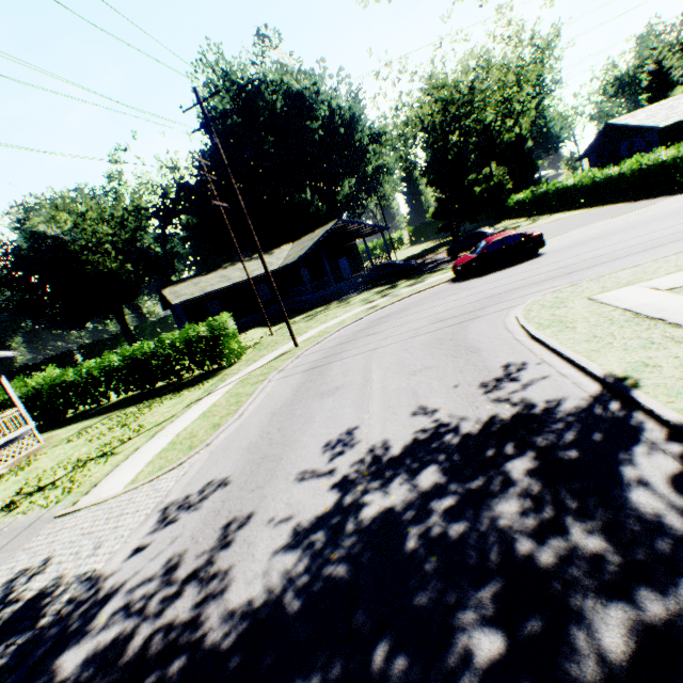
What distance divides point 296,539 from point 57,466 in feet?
40.0

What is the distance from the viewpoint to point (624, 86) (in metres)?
77.9

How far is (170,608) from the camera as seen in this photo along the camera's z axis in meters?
4.59

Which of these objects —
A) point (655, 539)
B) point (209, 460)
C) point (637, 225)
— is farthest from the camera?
point (637, 225)

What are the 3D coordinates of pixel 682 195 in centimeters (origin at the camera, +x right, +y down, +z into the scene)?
(2067, -883, 2070)

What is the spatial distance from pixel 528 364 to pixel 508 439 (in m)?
2.79

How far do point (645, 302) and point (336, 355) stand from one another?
9.30 m

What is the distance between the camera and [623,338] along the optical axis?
703 cm

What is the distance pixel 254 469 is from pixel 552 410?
5880mm

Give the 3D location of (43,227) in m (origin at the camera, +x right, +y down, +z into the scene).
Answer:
(-46.81, -17.84, 53.59)

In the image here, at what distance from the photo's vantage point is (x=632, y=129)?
3055cm

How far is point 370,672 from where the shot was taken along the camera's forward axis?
3.14 m

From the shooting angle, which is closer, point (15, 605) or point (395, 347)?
point (15, 605)

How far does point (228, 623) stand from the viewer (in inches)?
161

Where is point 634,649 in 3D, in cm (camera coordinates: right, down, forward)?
(231, 243, 270)

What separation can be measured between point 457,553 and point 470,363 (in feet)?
17.9

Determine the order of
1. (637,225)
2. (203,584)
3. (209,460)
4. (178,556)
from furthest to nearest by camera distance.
(637,225) > (209,460) > (178,556) > (203,584)

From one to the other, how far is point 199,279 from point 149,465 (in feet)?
91.1

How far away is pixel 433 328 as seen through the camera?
12.5m

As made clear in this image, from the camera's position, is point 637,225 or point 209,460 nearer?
point 209,460

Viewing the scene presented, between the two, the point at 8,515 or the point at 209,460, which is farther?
the point at 8,515

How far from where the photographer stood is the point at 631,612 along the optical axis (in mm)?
2922

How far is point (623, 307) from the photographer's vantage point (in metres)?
8.45
